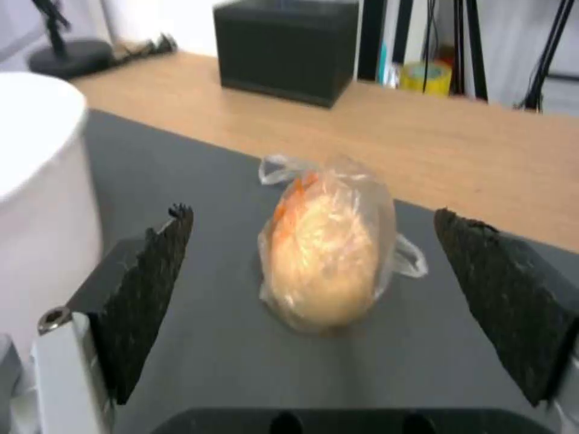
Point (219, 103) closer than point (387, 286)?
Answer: Nope.
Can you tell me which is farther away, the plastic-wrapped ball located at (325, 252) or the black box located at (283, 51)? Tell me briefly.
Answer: The black box, I'd say.
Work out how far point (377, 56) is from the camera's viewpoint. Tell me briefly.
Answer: 24.5 in.
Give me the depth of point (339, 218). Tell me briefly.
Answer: 7.5 in from the camera.
